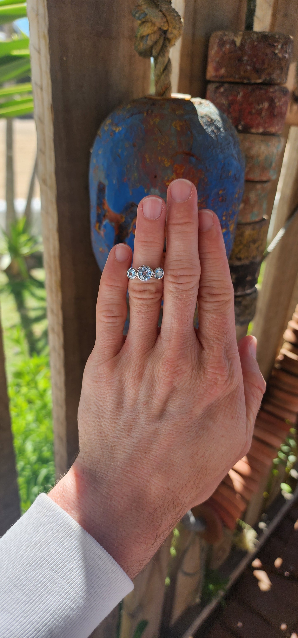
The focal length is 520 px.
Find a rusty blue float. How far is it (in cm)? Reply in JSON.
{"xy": [159, 161], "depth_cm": 35.4}
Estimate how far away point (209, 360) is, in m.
0.359
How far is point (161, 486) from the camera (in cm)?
35.5
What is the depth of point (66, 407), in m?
0.519
